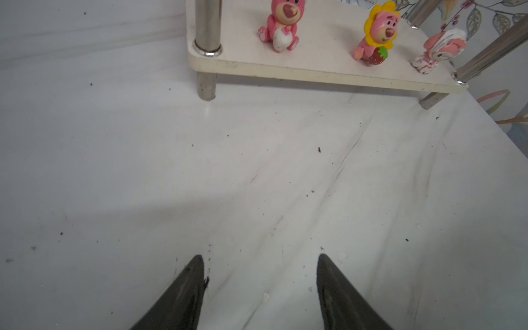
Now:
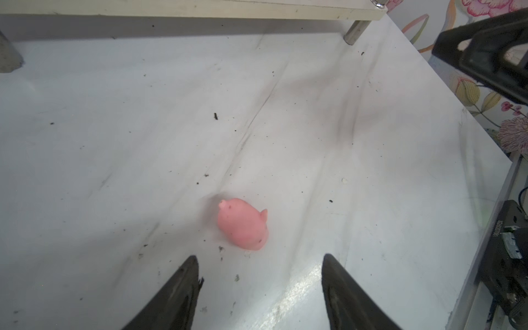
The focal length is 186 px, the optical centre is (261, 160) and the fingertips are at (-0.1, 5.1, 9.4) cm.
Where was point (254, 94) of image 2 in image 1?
[346, 138]
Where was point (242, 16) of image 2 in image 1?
[352, 85]
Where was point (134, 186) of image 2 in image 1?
[269, 187]
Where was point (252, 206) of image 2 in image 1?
[344, 224]
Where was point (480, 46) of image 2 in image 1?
out of view
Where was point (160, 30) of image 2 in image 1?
[285, 83]
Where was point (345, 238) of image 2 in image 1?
[418, 276]
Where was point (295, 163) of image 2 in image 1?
[377, 200]
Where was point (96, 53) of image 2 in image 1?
[250, 95]
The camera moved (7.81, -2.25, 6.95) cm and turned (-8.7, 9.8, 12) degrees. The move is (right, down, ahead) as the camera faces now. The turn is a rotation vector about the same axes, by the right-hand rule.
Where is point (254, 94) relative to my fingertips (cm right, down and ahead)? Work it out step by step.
Same point in image 1: (346, 138)
Lens distortion: small
Without the rotation = (346, 138) rotated by (8.7, -9.8, -12) degrees = (303, 97)
Shift in x = 303 - 254 = 49 px
Pixels from centre = 303 - 261 = 42 px
Depth = (focal length × move right - pixels from centre × move ahead) / shift = (186 × 7.81 - 42 × 6.95) / 49 = (1452.66 - 291.9) / 49 = 1160.76 / 49 = 23.7 cm
Right of the camera ≈ -0.9 cm
Down from the camera ≈ -7.8 cm
From the fingertips = (right, down, depth) - fingertips = (-0.9, -7.8, 23.7) - (-0.1, 5.1, 9.4) = (-0.8, -12.9, 14.3) cm
Between the fingers? no
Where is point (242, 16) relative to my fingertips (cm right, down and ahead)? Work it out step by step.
Same point in image 1: (352, 85)
Lens distortion: small
Without the rotation = (352, 85) rotated by (8.7, -9.8, -12) degrees = (301, 41)
Shift in x = 301 - 242 = 59 px
Pixels from centre = 301 - 261 = 40 px
Depth = (focal length × move right - pixels from centre × move ahead) / shift = (186 × 7.81 - 40 × 6.95) / 59 = (1452.66 - 278) / 59 = 1174.66 / 59 = 19.9 cm
Right of the camera ≈ -2.0 cm
Down from the camera ≈ -14.4 cm
From the fingertips = (right, down, depth) - fingertips = (-2.0, -14.4, 19.9) - (-0.1, 5.1, 9.4) = (-1.9, -19.5, 10.5) cm
Between the fingers? no
